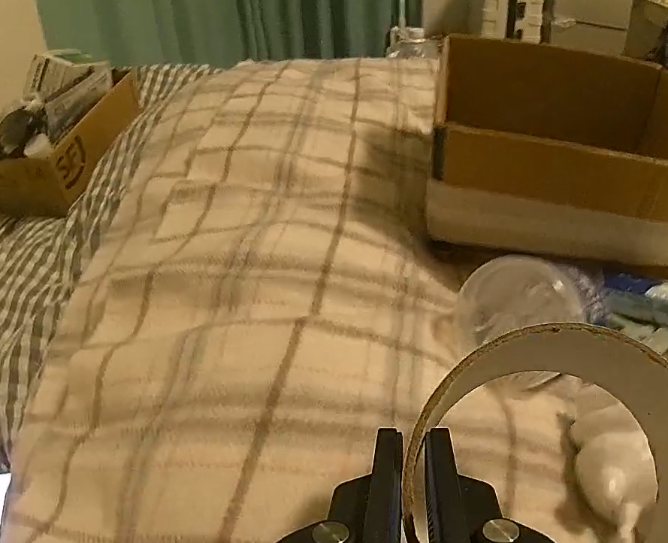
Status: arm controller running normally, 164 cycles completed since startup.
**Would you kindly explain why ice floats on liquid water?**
Ice floats because water expands as it freezes, making ice less dense than liquid water.

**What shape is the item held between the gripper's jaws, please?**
A round, hollow ring

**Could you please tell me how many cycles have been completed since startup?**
164 cycles

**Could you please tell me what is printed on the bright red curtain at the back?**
The curtain at the back is actually green rather than red, and no print is visible on it.

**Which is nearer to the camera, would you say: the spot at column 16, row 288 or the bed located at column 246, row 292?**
bed located at column 246, row 292

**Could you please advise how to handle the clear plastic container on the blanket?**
Hold it gently by its sides, as thin plastic can bend or crack if squeezed hard.

